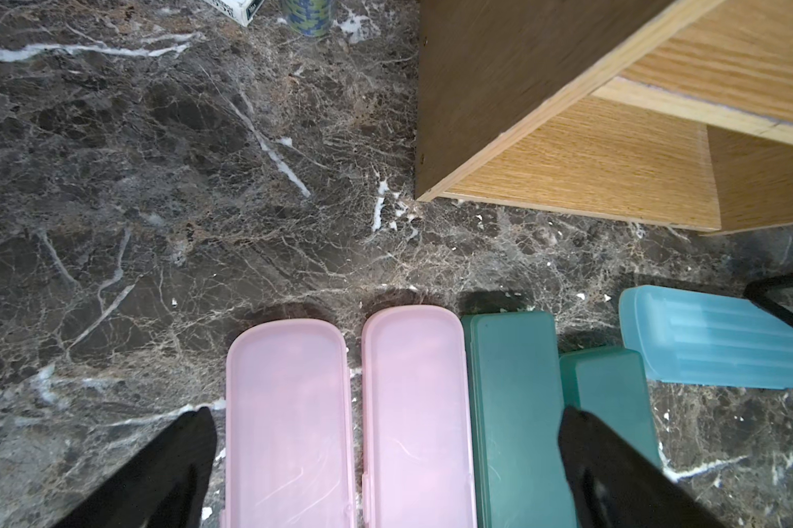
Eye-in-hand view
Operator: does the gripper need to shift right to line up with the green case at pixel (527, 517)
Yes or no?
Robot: yes
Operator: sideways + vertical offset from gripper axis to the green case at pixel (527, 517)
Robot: right by 90 millimetres, down by 179 millimetres
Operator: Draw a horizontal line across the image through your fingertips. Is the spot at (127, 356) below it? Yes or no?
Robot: no
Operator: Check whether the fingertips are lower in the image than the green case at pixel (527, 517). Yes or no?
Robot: no
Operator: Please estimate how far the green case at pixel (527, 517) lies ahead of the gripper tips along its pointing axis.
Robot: 65 millimetres
